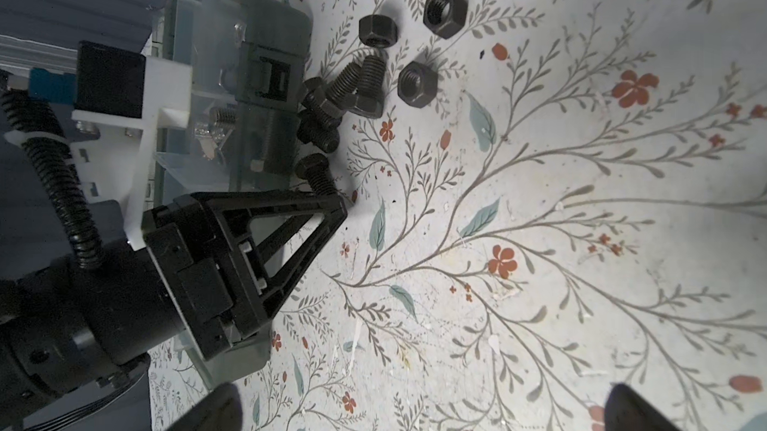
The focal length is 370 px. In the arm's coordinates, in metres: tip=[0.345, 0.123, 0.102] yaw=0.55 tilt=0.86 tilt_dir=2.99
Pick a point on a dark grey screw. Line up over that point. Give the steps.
Dark grey screw: at (313, 165)
Going straight down, the gripper lands at: (555, 321)
Error right in the image ≈ -0.168 m
Error up in the image ≈ 0.078 m
Image right, in the arm's axes = (cos(yaw), sin(yaw)) = (cos(0.55), sin(0.55)) = (0.853, 0.523)
Image up, in the arm's axes = (-sin(yaw), cos(yaw)) = (-0.523, 0.853)
Move = error right × image right + error up × image up = -0.168 × (0.853, 0.523) + 0.078 × (-0.523, 0.853) = (-0.184, -0.021) m
New position = tip + move = (0.345, 0.123) + (-0.184, -0.021) = (0.161, 0.102) m
Length of the move = √((-0.184)² + (-0.021)²) = 0.185 m
Lined up before moving (within 0.02 m)? 0.185 ≥ 0.02, so no
